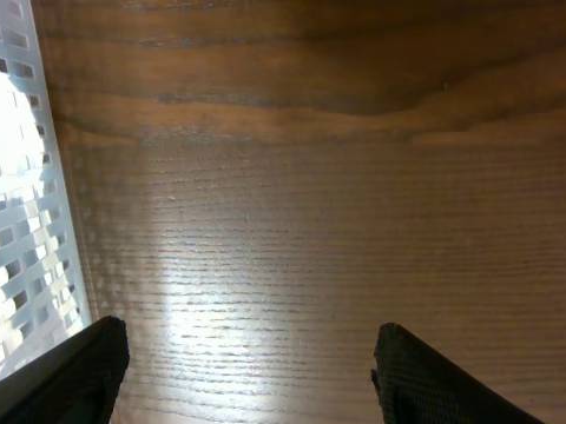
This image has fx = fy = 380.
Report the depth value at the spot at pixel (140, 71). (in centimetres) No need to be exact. About 18 cm
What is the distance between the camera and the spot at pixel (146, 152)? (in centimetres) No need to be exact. About 19 cm
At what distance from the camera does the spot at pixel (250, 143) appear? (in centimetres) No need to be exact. About 19 cm
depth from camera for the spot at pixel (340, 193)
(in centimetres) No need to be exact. About 20 cm
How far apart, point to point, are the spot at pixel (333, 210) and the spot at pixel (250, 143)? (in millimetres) About 54 mm
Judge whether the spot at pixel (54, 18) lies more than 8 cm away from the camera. Yes
